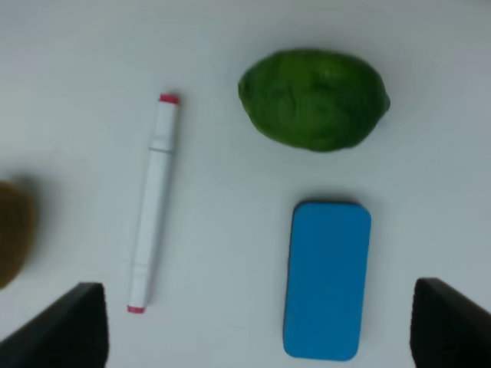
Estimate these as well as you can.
how far from the green fruit @ x=313, y=100 are the gripper tips right now
Report lengths in m. Answer in JSON.
Answer:
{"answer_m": 0.15}
